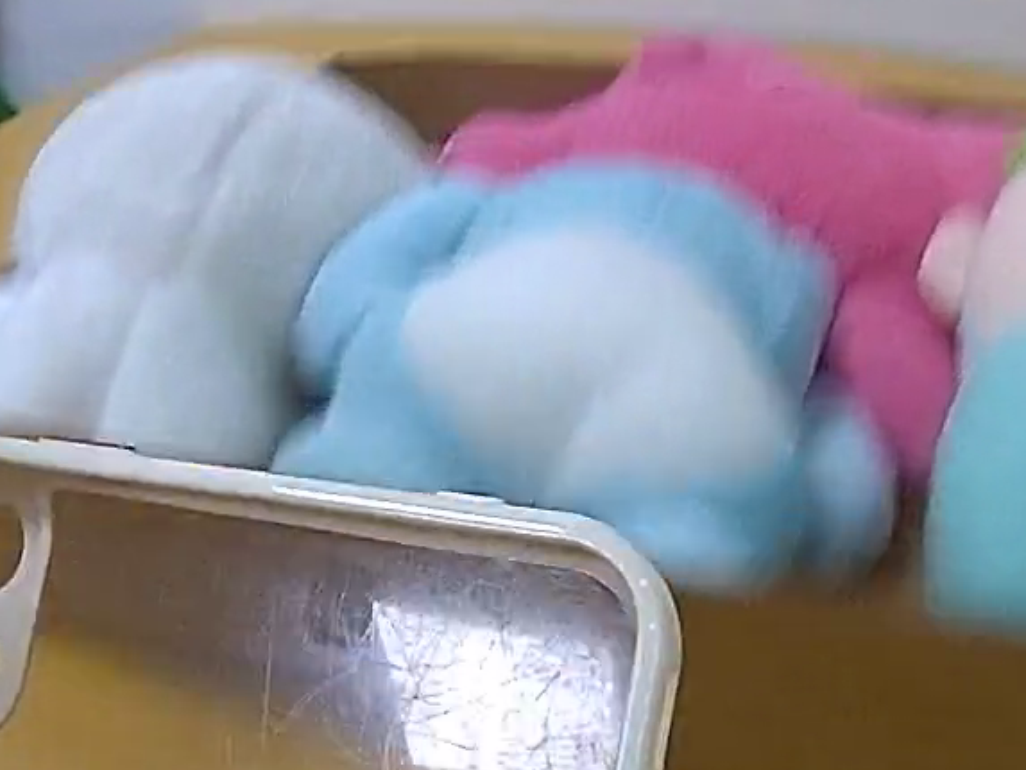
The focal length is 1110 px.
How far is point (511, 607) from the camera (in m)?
0.15
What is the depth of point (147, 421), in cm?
29.1
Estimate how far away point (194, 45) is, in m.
0.96
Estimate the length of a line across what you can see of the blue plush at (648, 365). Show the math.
True size ≈ 17.1 cm
Edges: (318, 274), (866, 426)
Size in the image = √((866 − 318)² + (426 − 274)²) = 569 px
